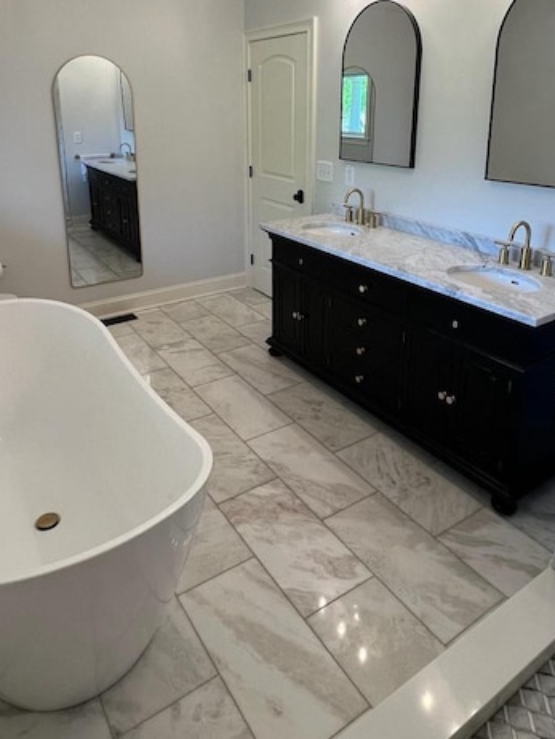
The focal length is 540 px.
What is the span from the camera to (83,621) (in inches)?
53.3

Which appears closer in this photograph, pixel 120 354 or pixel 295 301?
pixel 120 354

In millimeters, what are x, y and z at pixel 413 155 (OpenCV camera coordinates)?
(744, -1180, 2750)

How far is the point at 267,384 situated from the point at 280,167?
1.68 metres

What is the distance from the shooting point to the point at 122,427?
2.15 m

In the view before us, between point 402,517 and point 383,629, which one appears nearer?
point 383,629

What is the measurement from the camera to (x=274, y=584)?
204cm

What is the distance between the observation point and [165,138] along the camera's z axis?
12.4 ft

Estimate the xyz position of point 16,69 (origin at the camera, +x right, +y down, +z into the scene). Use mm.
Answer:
(-1694, -1945, 3108)

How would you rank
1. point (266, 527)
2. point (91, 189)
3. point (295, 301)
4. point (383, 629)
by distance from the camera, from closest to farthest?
point (383, 629), point (266, 527), point (295, 301), point (91, 189)

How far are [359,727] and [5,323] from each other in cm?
210

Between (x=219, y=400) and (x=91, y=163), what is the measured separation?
2.02 metres

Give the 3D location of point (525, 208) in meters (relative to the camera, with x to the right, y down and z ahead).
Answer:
(1.13, -0.75, 2.36)

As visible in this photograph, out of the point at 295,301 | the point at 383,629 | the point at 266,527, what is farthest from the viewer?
the point at 295,301

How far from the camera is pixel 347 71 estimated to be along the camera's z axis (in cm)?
294

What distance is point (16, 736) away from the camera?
1638 mm

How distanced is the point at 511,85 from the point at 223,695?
251 centimetres

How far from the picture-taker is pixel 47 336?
256 cm

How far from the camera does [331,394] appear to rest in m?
3.11

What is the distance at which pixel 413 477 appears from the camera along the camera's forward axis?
8.24 feet

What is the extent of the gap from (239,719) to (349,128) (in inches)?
111

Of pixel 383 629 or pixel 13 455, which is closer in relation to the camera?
pixel 383 629

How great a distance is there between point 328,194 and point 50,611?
2.83 metres
